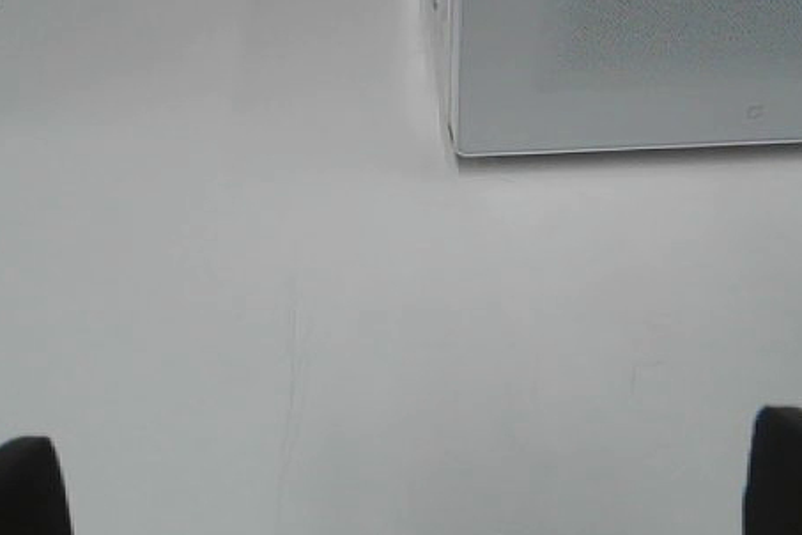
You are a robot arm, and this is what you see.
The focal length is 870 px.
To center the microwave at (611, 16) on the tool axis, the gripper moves 11 centimetres to the right and 3 centimetres up.
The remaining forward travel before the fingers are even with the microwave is 37 centimetres.
